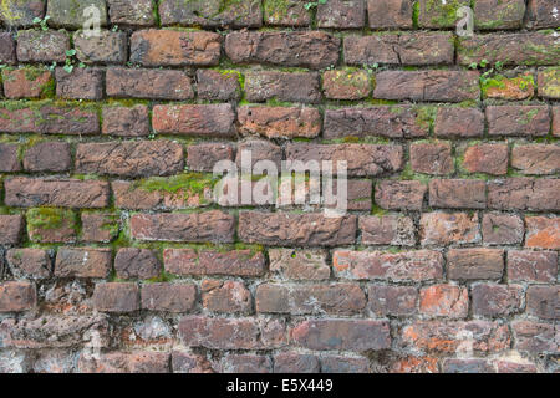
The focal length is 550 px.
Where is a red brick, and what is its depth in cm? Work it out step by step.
Pixel: (284, 49)
Opposite edges: (225, 46), (337, 50)
Span in pixels = √((337 - 225)² + (50 - 46)²) = 112 px
Physical span ≈ 21.4 cm
Distance from the camera = focal length · physical span / span in pixels = 550 · 21.4 / 112 = 105.1 cm
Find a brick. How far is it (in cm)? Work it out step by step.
Pixel: (351, 156)
Opposite edges: (285, 151), (402, 162)
Span in pixels = √((402 - 285)² + (162 - 151)²) = 118 px
Physical span ≈ 22.5 cm
Distance from the camera = focal length · physical span / span in pixels = 550 · 22.5 / 118 = 104.9 cm
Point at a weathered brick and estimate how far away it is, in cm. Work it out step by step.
Pixel: (296, 229)
Opposite edges: (239, 226), (355, 231)
Span in pixels = √((355 - 239)² + (231 - 226)²) = 116 px
Physical span ≈ 22.4 cm
Distance from the camera = focal length · physical span / span in pixels = 550 · 22.4 / 116 = 106.2 cm
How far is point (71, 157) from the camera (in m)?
1.077
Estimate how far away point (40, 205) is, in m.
1.080
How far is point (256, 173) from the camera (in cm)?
106.6
